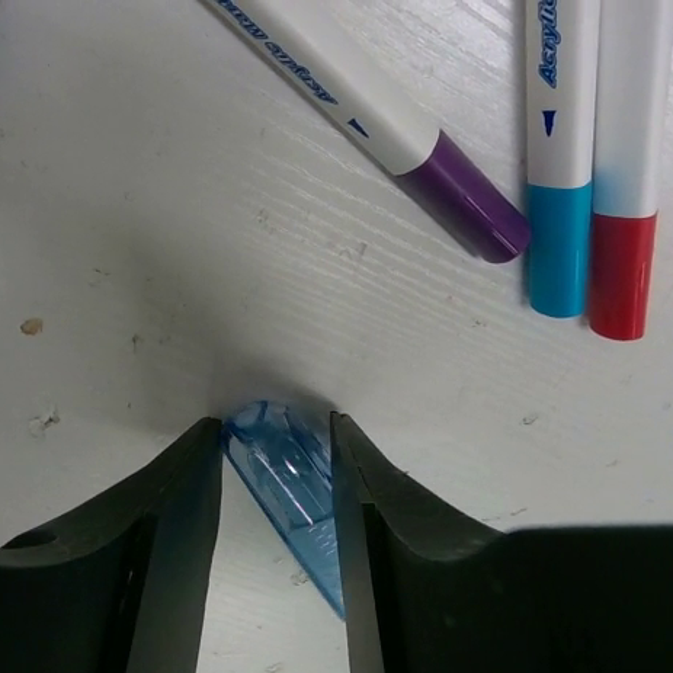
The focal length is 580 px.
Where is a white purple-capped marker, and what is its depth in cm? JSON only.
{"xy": [298, 35], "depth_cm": 10.3}
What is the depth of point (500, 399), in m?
0.150
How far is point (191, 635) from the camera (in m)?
0.102
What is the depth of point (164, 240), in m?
0.125
